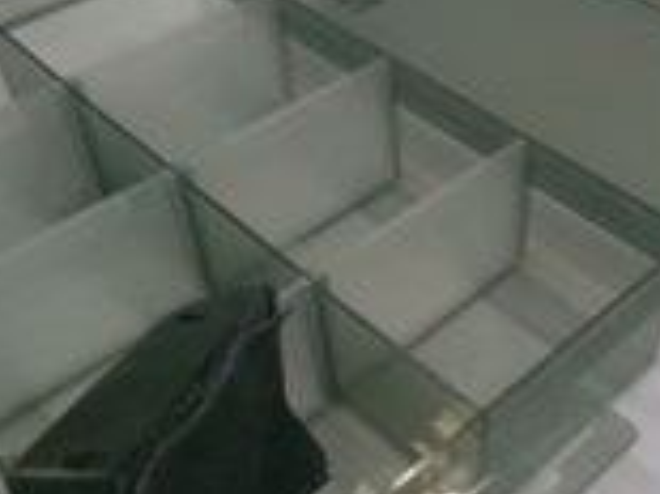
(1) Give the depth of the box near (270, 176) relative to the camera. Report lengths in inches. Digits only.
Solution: 9.4
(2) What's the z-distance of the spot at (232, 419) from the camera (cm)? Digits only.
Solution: 8.5
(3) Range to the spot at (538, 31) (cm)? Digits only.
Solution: 32.3
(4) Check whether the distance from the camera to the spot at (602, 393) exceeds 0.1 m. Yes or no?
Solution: yes
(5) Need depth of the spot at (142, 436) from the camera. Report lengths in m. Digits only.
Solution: 0.072
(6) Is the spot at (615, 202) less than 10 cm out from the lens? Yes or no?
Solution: no
